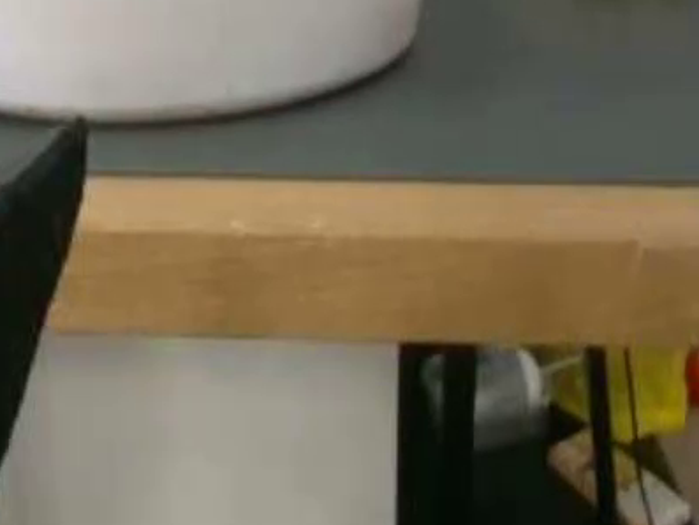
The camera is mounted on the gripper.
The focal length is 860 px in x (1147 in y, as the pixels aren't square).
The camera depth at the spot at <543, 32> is 37cm.
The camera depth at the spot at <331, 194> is 24cm.
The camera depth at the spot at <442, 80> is 32cm.
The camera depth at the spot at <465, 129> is 28cm.
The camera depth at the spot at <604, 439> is 129cm.
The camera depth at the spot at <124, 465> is 108cm.
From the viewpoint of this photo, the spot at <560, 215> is 24cm away.
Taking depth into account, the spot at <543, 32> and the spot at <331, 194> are 17cm apart.
